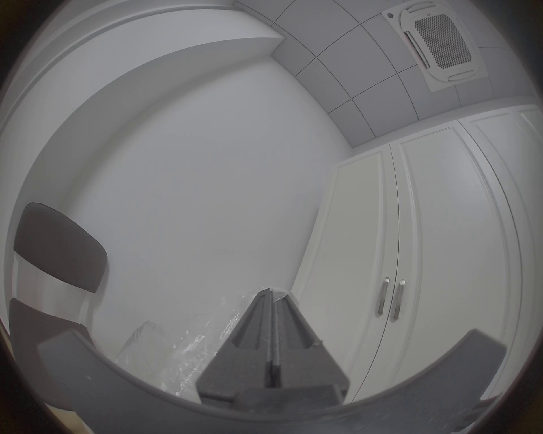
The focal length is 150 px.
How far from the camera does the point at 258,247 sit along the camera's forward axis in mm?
769

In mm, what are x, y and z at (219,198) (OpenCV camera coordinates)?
(-253, -92, 681)

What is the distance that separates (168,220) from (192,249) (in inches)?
6.35

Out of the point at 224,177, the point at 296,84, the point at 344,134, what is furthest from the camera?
the point at 344,134

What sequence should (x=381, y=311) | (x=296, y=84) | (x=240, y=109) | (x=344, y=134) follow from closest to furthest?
1. (x=381, y=311)
2. (x=240, y=109)
3. (x=296, y=84)
4. (x=344, y=134)

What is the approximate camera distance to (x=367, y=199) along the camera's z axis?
1.801 ft

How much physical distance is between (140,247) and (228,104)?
0.94m

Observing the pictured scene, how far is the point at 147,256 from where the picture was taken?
0.47 meters

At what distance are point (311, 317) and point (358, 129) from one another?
208.4cm

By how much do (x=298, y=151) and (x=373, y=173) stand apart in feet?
2.10

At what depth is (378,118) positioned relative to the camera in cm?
128.9

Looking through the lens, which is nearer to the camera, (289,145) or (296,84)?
(289,145)

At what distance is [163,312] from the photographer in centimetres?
46.4

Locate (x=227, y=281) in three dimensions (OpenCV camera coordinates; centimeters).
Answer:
(-21.1, 30.6, 65.0)

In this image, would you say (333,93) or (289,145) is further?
(333,93)

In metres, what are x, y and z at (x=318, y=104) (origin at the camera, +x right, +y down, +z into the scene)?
(0.568, -1.363, 1.454)

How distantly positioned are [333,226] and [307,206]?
425 millimetres

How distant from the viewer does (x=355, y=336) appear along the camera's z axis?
30.4 centimetres

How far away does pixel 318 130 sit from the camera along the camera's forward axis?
1313 millimetres

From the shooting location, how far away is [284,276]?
0.84 meters

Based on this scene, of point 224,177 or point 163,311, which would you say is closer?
point 163,311

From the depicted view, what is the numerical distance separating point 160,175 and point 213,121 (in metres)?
0.44

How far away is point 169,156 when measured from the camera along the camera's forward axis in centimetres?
56.0
